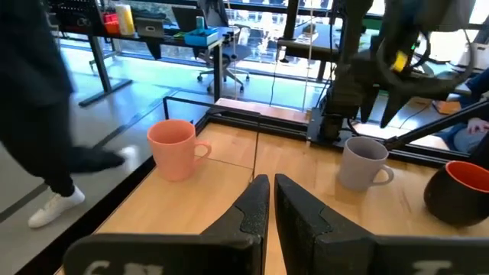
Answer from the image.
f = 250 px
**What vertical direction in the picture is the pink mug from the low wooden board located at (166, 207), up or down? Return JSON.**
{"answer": "up"}

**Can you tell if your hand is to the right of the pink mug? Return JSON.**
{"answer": true}

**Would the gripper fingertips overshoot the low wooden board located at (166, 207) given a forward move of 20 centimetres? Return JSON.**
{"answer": false}

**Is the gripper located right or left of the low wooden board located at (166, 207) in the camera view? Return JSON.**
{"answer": "right"}

